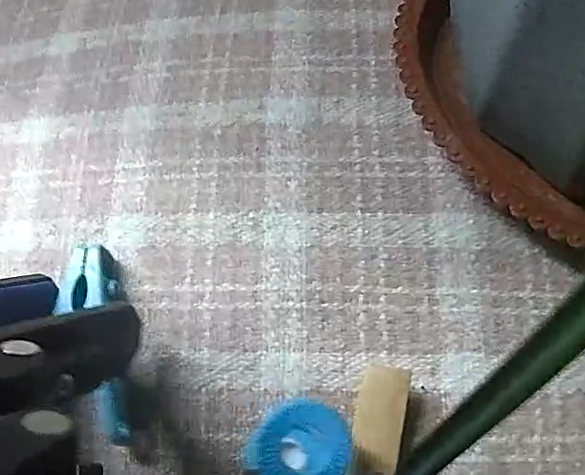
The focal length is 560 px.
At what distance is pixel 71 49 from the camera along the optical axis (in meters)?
0.192

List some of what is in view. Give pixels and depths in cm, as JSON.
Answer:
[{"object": "wooden peg", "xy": [381, 411], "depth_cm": 12.7}]

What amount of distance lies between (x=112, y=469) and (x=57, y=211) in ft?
0.263

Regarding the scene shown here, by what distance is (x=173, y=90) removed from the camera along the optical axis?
0.178 metres

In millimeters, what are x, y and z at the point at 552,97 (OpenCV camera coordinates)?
(66, -39, 132)

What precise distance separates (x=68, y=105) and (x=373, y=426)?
5.66 inches

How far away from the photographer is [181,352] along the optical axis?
146 mm

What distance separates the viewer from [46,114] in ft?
0.596

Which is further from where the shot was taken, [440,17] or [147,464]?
[440,17]

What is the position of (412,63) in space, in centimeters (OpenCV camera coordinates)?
(3.5, -5.4, 16.5)

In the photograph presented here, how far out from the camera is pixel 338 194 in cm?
15.9

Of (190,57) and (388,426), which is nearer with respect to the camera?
(388,426)

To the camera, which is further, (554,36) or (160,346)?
(160,346)

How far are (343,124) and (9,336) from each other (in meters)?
0.110

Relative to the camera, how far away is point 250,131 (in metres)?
0.169

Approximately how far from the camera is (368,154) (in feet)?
0.534

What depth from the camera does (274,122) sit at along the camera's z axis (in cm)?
17.0

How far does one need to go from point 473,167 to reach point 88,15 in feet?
0.498
